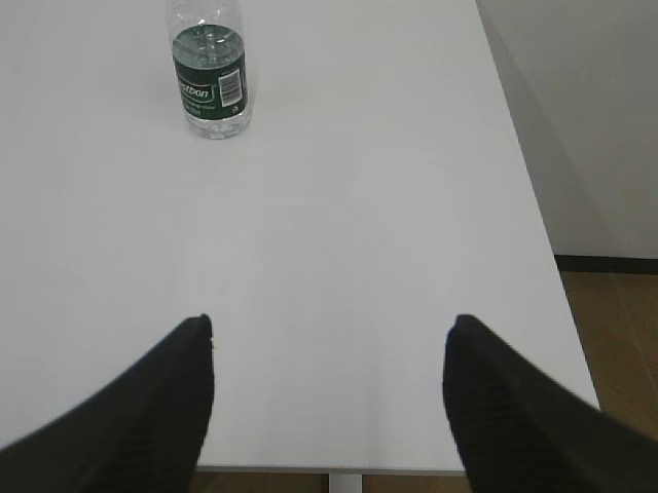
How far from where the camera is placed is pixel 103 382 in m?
0.329

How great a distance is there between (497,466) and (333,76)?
1.619 ft

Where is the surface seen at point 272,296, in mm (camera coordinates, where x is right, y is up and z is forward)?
(-43, -51, 374)

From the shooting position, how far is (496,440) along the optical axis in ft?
0.285

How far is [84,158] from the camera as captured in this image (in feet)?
1.453

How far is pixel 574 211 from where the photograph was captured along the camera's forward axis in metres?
1.105

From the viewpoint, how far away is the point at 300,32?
0.579m

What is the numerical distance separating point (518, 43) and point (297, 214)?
531 millimetres

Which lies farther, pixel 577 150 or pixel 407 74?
pixel 577 150

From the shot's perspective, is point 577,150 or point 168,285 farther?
point 577,150

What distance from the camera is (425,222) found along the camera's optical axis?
0.425 meters

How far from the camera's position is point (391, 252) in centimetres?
40.5

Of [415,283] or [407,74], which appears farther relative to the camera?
[407,74]

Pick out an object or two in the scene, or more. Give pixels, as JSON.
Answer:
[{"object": "water bottle", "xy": [210, 71]}]

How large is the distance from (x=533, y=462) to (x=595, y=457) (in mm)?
10

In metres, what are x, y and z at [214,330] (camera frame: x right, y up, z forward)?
(-0.082, -0.072, 0.355)

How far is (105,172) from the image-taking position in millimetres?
436

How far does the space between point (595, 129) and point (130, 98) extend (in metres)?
0.782
